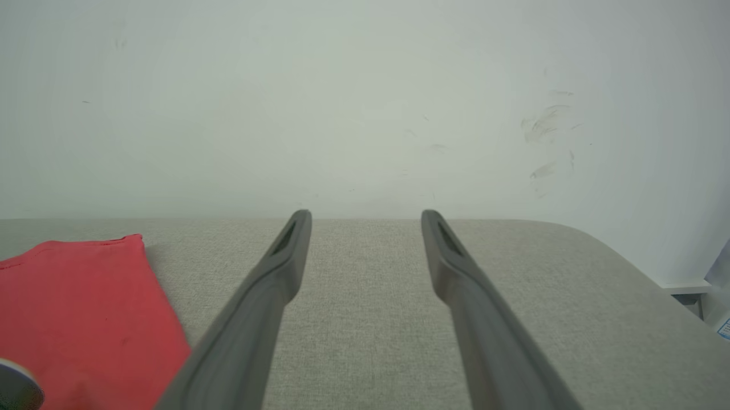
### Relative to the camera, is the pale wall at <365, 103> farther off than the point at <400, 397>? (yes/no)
Yes.

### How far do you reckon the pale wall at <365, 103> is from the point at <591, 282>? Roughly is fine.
402 mm.

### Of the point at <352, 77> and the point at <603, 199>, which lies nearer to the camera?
The point at <352, 77>.

